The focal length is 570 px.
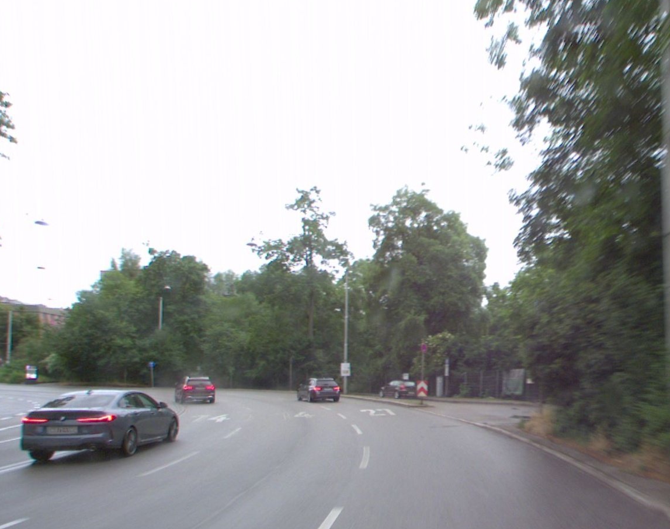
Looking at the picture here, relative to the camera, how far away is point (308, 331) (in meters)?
74.4

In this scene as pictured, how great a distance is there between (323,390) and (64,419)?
74.7 ft

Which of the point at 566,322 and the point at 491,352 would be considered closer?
the point at 566,322

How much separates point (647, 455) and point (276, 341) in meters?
61.4

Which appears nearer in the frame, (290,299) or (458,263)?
(458,263)

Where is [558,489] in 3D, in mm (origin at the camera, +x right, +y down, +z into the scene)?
(2822, 2823, 6564)

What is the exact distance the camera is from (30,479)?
10.9 m

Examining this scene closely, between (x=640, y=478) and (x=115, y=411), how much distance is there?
34.7 feet

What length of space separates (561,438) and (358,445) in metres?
4.62

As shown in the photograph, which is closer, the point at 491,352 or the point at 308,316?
the point at 491,352

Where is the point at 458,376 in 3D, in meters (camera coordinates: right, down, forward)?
(9.24, 8.13, 41.72)

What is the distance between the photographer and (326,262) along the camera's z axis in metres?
66.5

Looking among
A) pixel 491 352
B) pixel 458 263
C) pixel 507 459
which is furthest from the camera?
pixel 458 263

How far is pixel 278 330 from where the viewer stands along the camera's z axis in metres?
70.5

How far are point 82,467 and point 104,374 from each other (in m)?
74.3

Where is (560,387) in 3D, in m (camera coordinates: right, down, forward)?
(5.12, 2.69, 12.07)

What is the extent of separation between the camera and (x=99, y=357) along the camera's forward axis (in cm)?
8048

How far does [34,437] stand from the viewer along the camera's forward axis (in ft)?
38.5

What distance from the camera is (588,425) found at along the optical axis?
1056 cm

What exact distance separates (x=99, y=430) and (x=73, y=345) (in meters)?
72.8

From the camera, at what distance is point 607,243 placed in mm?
12444

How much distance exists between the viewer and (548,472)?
308 inches

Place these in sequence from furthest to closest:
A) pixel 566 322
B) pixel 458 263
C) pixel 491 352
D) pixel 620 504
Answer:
pixel 458 263 → pixel 491 352 → pixel 566 322 → pixel 620 504
